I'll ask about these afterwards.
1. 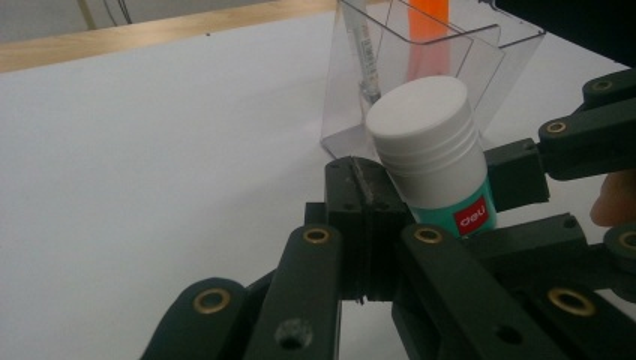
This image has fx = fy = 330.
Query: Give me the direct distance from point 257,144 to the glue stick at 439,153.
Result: 178 millimeters
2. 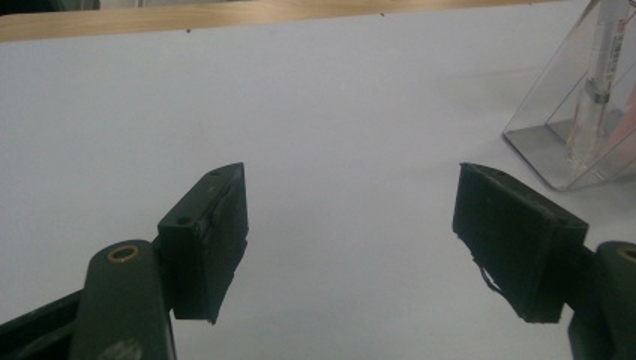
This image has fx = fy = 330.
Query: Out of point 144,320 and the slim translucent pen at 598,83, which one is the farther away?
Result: the slim translucent pen at 598,83
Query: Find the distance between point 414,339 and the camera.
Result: 148 millimeters
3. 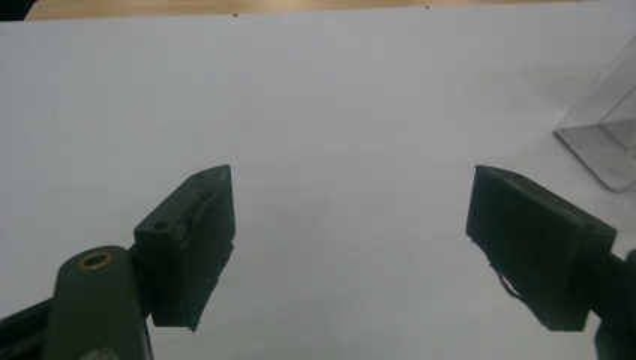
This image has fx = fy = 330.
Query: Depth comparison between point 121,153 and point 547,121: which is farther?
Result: point 547,121
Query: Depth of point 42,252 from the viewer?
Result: 155 millimeters
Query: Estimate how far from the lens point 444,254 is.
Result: 171 millimeters
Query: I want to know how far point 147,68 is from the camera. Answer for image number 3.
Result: 247 millimeters
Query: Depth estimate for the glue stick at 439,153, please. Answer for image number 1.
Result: 78 millimeters
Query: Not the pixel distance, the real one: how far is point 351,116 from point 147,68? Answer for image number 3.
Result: 160 millimeters
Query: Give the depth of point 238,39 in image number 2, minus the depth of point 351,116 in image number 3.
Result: 68 millimeters
